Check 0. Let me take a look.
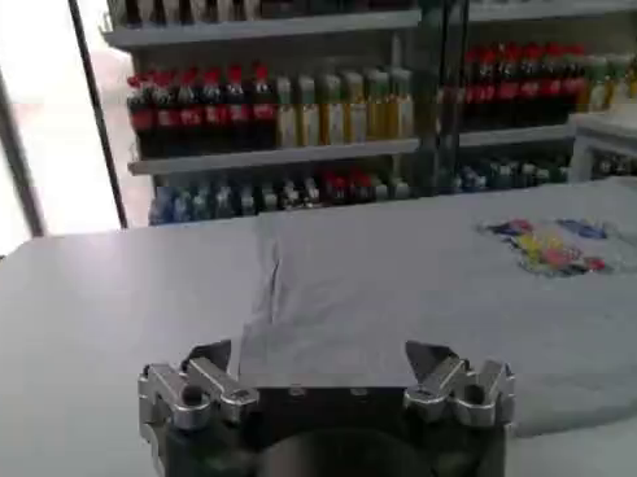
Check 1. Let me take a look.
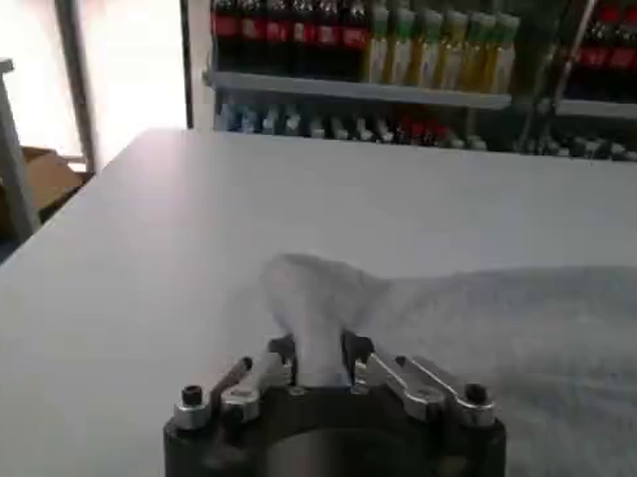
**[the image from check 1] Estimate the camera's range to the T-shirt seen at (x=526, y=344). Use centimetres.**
23.6cm

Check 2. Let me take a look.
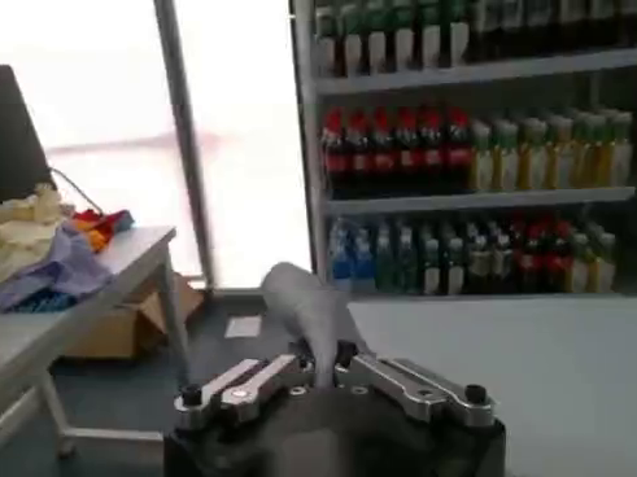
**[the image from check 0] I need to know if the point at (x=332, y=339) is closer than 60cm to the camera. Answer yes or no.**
yes

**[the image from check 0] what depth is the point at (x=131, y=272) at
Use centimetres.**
44.5cm

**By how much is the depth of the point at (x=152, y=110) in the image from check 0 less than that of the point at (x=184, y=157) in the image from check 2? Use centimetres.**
75.0cm

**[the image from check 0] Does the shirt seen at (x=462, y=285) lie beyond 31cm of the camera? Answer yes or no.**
yes

